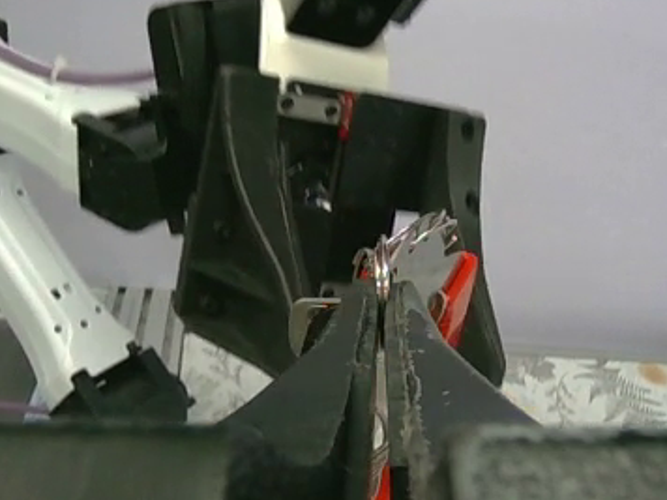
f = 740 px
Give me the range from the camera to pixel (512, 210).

871 mm

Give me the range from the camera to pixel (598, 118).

813 mm

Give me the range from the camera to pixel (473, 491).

35 mm

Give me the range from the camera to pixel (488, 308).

278 mm

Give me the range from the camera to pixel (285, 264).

249 mm

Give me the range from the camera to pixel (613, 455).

33 mm

